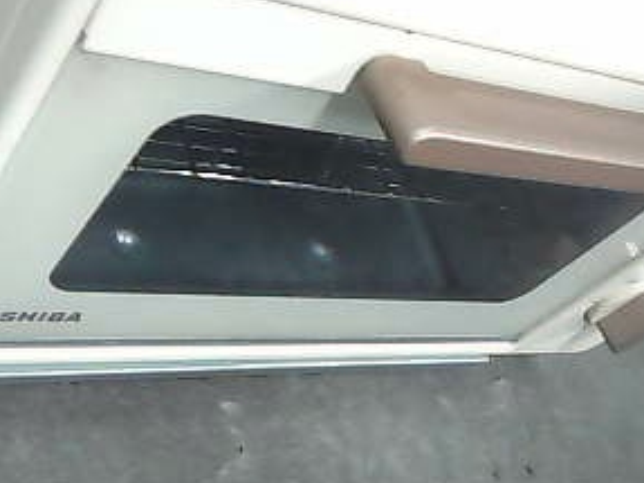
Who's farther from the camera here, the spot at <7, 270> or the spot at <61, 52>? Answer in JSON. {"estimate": "spot at <7, 270>"}
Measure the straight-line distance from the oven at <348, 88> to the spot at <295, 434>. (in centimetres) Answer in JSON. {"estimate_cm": 20}
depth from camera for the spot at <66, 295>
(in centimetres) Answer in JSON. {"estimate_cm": 32}
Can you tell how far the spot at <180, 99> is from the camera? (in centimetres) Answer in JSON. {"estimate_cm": 25}
